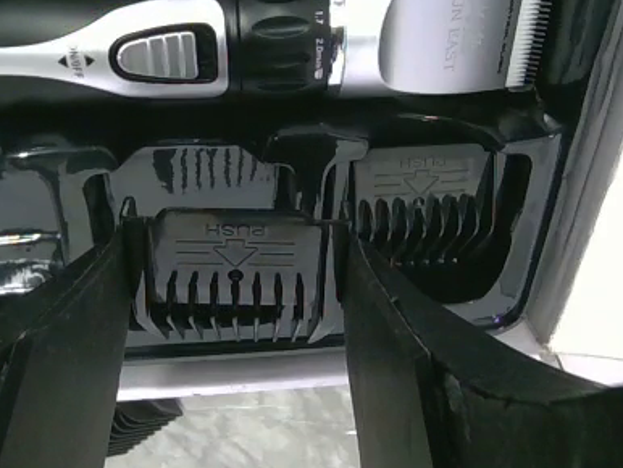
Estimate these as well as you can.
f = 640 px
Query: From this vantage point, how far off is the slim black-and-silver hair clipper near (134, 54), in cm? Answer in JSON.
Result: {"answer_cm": 13.3}
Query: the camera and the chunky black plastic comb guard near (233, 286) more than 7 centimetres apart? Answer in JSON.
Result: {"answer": true}
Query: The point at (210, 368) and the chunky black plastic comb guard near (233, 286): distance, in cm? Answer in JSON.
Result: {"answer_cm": 5.4}
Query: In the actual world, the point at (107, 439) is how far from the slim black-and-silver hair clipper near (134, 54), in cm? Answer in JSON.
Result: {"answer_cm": 8.0}
